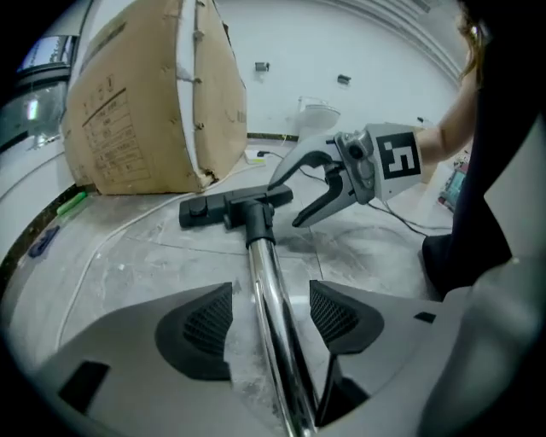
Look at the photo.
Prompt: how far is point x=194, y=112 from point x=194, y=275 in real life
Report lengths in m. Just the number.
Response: 0.356

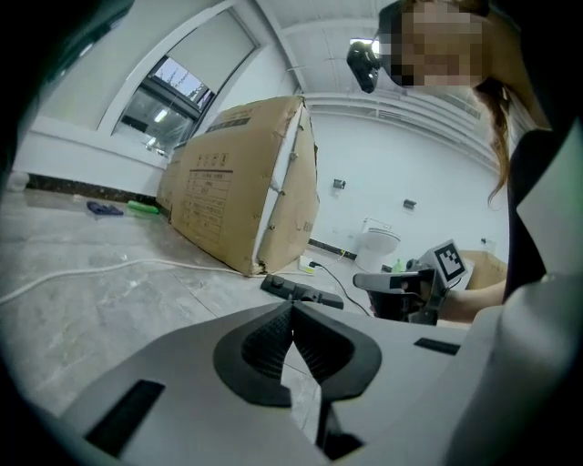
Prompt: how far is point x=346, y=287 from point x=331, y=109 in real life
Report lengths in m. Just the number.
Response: 3.127

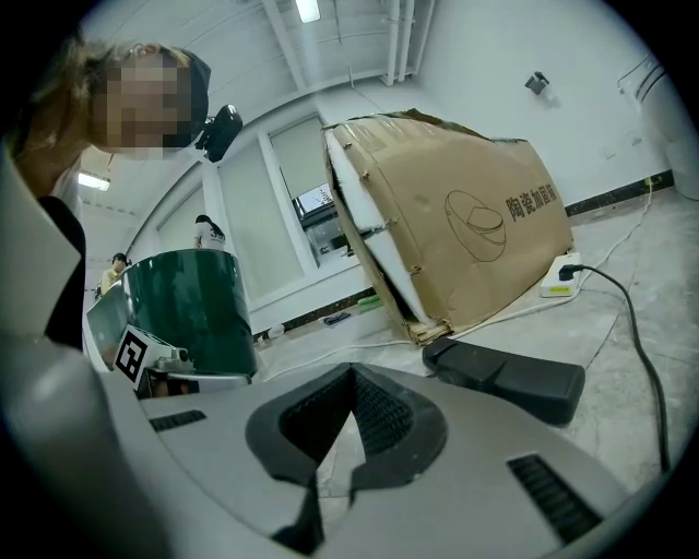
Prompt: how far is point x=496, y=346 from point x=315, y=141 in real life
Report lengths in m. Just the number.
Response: 2.535

